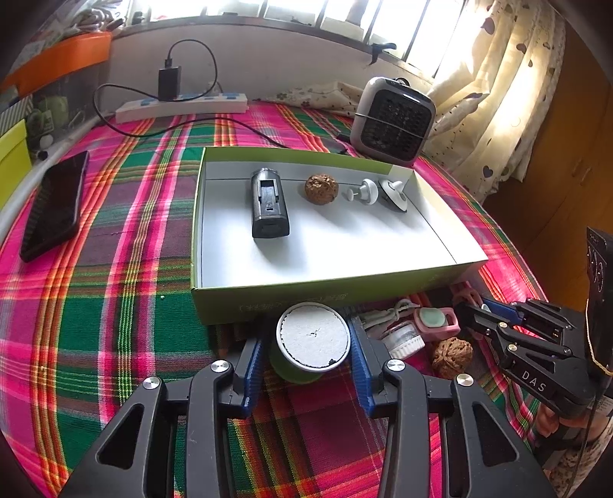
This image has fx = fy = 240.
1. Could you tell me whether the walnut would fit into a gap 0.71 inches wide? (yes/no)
no
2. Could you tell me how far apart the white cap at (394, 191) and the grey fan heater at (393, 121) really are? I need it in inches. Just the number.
5.9
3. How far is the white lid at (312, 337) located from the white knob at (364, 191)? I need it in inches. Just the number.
6.6
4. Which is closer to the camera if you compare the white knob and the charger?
white knob
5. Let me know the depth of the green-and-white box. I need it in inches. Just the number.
5.0
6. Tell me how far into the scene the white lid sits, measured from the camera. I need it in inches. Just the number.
3.9
